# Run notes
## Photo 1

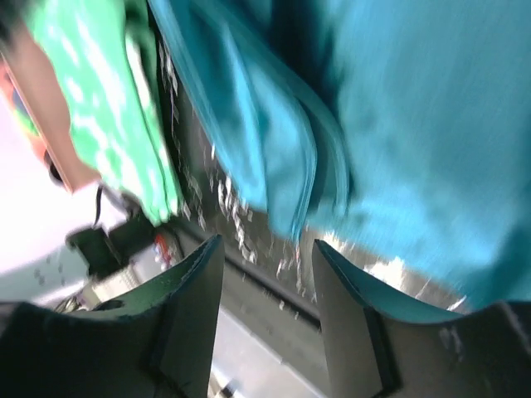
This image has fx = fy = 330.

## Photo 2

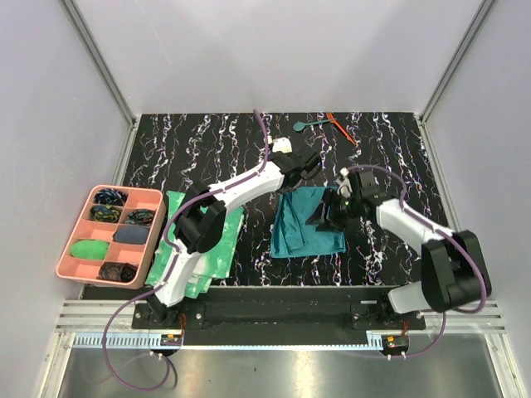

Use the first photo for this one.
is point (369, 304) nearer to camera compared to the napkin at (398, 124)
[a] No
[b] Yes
b
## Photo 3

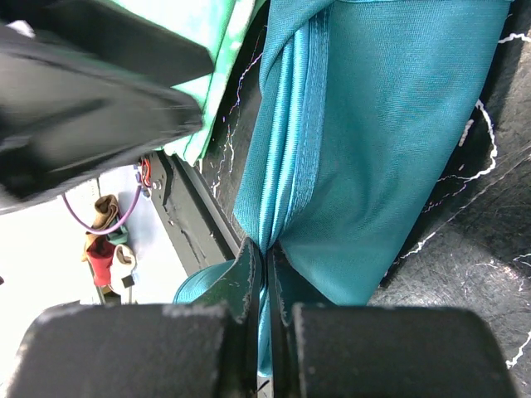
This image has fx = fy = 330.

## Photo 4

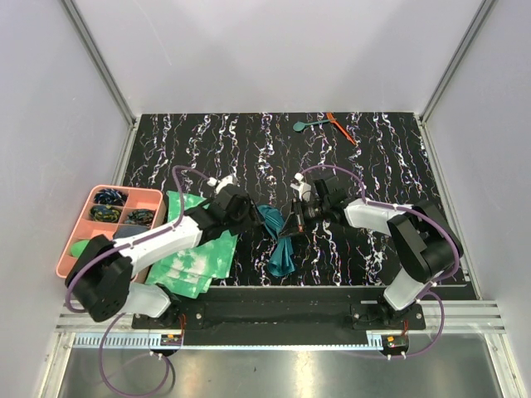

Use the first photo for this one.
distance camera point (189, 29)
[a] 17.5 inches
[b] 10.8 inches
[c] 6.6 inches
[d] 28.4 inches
c
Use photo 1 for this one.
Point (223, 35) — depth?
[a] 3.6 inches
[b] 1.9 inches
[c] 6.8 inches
c
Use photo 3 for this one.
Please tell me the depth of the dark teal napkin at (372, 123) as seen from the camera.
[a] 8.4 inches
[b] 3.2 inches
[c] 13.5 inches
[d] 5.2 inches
d
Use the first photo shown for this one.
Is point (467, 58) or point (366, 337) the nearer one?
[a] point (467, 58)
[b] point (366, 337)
b
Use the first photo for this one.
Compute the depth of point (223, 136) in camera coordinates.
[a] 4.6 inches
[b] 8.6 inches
b
